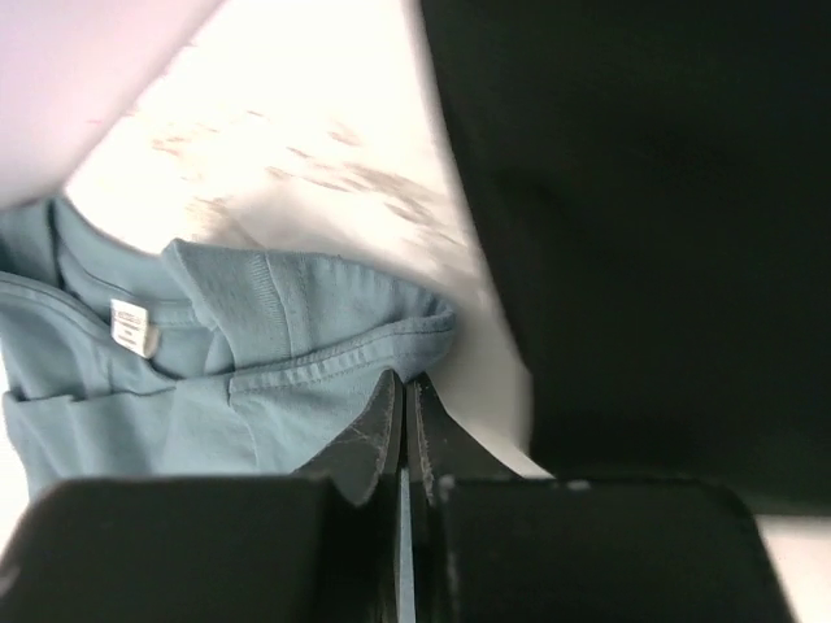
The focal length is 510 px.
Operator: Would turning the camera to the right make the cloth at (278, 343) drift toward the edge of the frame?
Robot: yes
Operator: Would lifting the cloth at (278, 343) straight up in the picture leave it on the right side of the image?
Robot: no
